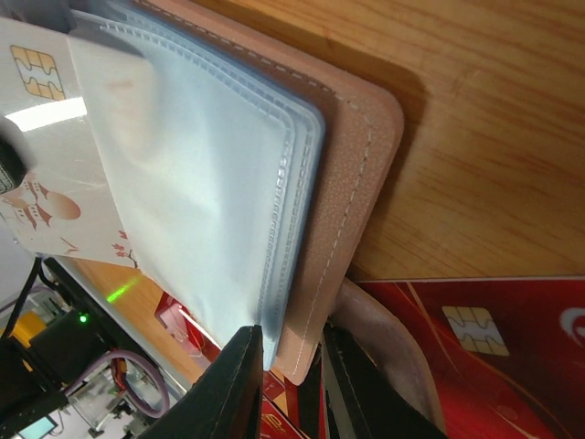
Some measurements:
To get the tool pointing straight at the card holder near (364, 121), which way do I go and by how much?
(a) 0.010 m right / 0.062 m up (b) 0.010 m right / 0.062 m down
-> (a) 0.010 m right / 0.062 m up
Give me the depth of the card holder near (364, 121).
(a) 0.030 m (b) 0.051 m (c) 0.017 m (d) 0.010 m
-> (b) 0.051 m
